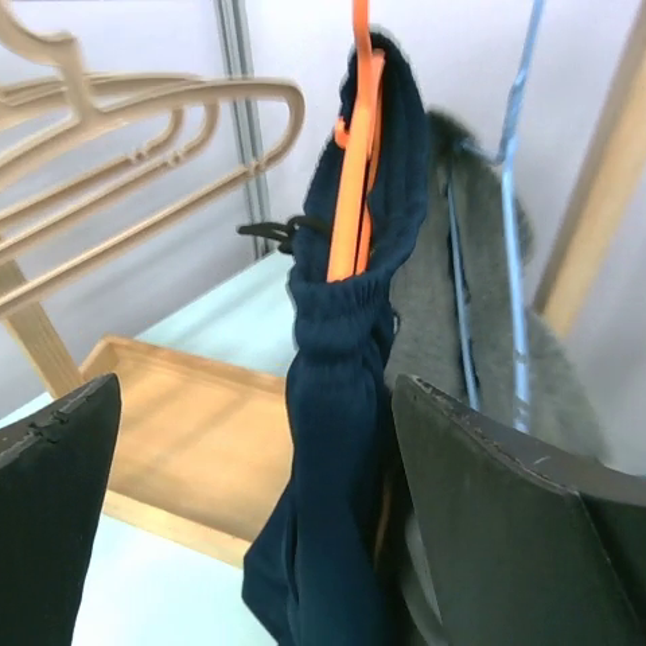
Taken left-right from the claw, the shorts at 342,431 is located 1.4 inches to the right.
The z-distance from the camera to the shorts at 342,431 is 8.8 inches.
